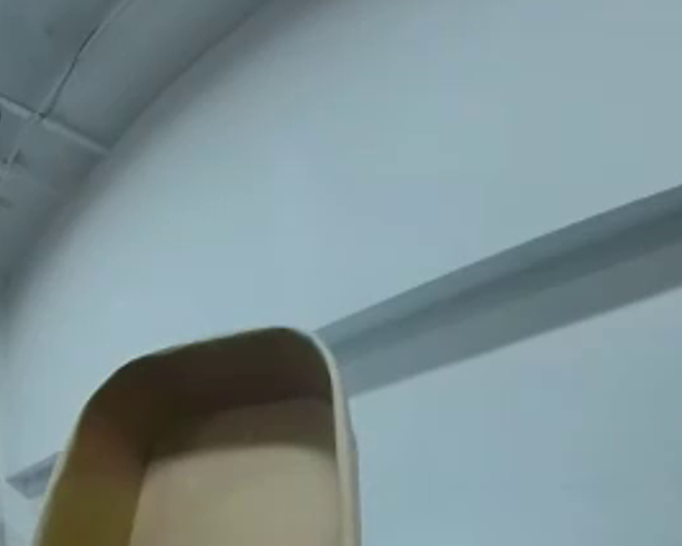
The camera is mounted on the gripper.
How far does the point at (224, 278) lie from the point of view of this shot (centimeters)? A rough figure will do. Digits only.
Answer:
120
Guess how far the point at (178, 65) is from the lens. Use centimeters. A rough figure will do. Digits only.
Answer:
184
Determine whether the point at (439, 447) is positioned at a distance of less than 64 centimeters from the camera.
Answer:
no
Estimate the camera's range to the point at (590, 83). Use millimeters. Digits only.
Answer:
817
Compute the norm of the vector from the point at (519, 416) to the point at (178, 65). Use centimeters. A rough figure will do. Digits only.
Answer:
209
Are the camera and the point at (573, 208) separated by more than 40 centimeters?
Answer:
yes
